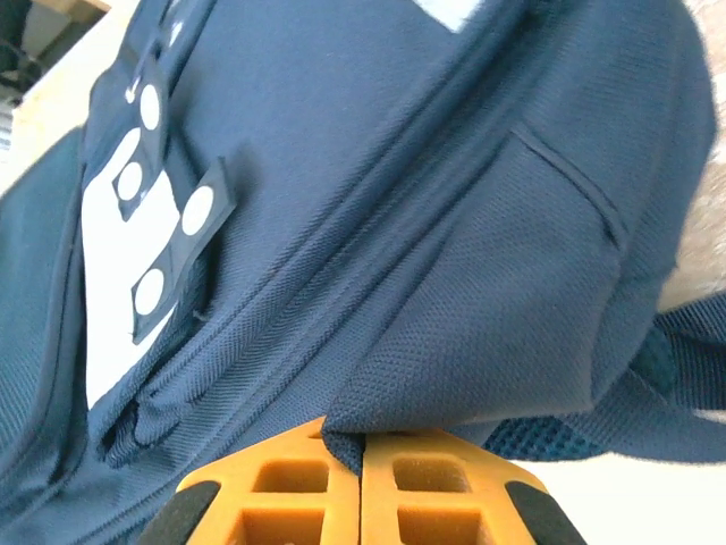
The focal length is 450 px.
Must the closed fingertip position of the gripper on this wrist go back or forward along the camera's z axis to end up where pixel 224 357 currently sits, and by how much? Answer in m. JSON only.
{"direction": "forward", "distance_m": 0.030}

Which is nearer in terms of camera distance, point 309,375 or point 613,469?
point 309,375

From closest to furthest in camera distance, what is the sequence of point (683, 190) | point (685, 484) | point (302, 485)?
point (302, 485) → point (683, 190) → point (685, 484)

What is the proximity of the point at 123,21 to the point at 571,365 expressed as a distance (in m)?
0.501

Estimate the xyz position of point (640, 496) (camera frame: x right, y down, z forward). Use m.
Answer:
(0.092, 0.074, 0.145)

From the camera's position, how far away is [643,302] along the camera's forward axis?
0.327 ft

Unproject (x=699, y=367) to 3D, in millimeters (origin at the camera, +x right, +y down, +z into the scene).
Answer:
(97, 28, 126)

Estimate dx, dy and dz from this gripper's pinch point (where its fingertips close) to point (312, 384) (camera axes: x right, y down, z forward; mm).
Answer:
(-13, -5, 19)

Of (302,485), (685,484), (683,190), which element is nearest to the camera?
(302,485)

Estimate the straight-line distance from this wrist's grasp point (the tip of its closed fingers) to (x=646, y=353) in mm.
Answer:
82

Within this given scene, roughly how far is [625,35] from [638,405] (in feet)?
0.290

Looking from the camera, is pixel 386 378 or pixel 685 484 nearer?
pixel 386 378

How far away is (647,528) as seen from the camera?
14.3 cm

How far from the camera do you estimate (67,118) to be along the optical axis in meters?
0.485

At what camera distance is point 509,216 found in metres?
0.087

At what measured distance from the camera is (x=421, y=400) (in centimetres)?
7.4

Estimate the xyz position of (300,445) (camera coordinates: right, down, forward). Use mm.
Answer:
(-10, 30, 75)

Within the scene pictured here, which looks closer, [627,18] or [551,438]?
[627,18]

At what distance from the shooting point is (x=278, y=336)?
0.396 ft

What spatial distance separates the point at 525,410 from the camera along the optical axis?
0.274 feet

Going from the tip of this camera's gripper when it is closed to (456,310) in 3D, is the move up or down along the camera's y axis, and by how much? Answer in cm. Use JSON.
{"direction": "up", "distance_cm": 2.7}

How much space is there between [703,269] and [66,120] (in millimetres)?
578

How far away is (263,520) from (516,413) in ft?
0.160

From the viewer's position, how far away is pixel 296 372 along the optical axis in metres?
0.115

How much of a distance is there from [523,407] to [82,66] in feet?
1.862

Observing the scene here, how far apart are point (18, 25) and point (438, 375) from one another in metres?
2.846

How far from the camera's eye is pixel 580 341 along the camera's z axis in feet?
0.273
